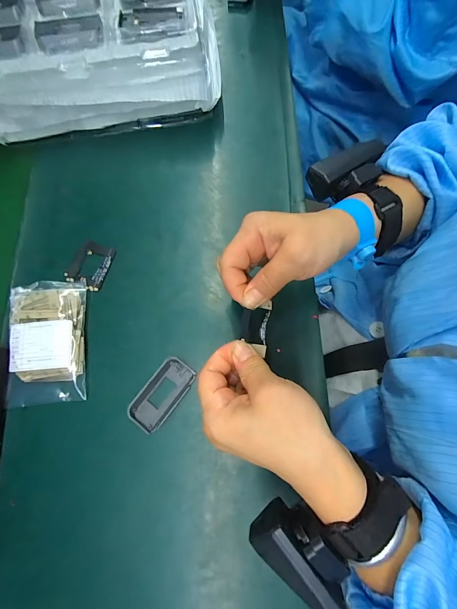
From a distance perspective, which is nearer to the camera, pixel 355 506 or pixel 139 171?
pixel 355 506

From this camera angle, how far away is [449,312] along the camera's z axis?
0.650 ft

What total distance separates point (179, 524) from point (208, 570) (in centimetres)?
4.7

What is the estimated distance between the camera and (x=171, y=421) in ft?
0.994

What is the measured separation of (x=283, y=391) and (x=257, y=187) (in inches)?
11.07

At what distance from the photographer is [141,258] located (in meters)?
0.360

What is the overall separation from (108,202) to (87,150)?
0.305ft

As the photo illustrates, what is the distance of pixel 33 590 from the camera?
26.2 centimetres

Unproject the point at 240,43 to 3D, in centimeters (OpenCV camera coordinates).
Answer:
(1.8, -40.6, 45.7)

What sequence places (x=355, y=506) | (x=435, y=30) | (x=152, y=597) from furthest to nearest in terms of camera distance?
1. (x=435, y=30)
2. (x=152, y=597)
3. (x=355, y=506)

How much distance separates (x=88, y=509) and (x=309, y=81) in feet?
2.389

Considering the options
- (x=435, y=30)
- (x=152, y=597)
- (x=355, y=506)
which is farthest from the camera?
(x=435, y=30)

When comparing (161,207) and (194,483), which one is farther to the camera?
(161,207)

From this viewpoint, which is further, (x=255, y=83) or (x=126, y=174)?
(x=255, y=83)

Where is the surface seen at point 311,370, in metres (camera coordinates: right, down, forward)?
(0.090, 0.071, 0.318)

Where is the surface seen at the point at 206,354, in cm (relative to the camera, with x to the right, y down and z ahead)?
(-2.5, 5.5, 32.4)

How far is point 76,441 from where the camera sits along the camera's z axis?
0.982 ft

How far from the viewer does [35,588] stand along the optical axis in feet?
0.860

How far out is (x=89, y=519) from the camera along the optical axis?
0.917ft

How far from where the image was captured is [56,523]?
0.280 metres

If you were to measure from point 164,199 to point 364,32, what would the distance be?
35.3 centimetres

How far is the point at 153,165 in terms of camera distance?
402 mm

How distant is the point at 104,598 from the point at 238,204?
0.421 m
